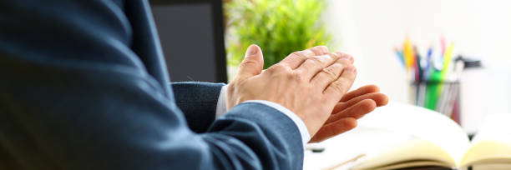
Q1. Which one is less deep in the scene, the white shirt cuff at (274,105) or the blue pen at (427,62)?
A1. white shirt cuff

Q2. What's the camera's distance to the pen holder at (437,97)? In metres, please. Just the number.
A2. 1.71

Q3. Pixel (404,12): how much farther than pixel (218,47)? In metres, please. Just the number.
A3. 0.45

